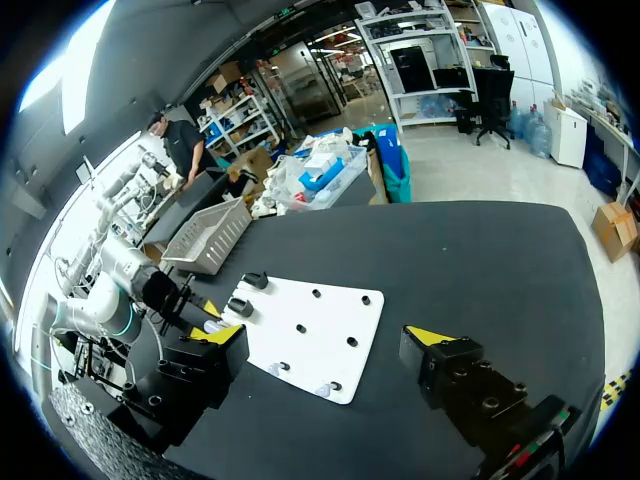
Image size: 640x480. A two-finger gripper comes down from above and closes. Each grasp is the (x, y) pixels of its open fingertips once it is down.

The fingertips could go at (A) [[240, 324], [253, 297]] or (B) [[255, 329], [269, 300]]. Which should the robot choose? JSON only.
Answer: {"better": "A", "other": "misses"}

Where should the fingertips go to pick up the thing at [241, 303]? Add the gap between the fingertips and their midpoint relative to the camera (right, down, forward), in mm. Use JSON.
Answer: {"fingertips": [[241, 321], [248, 298]], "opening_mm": 48, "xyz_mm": [-144, 107, 354]}

